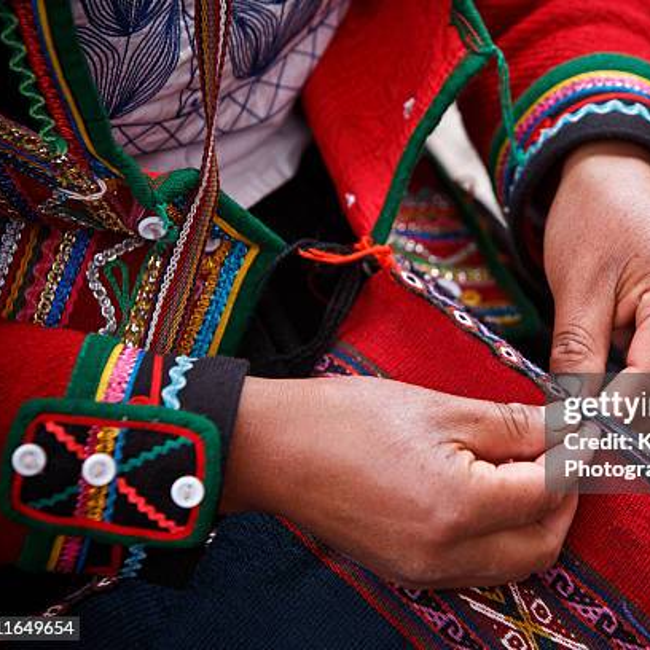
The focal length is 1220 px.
Measure the point at (155, 19) to the embroidered cuff at (121, 464), straight line.
7.2 in.
How far apart, point to point, are the orange thread at (356, 255) and the point at (152, 214)?
3.8 in.
Say the depth of the embroidered cuff at (121, 464).
18.0 in.
